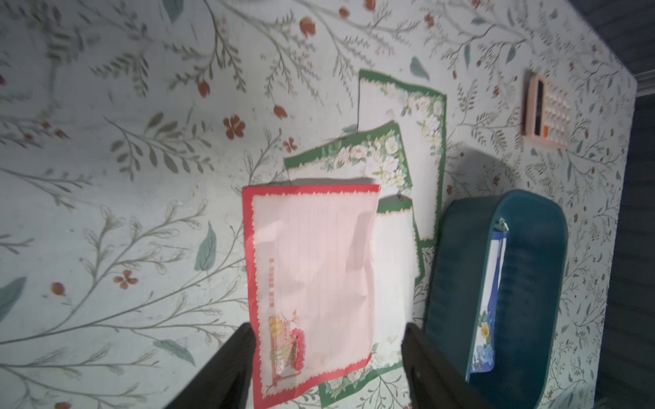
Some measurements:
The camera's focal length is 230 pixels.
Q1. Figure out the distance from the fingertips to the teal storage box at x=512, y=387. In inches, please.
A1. My estimate: 14.1 inches.

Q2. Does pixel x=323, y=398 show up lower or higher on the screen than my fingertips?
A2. Pixel x=323, y=398 is lower in the picture.

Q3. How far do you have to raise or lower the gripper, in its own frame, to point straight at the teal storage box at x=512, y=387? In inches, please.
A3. It's 9.6 inches down.

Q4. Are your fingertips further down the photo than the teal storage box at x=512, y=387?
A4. No.

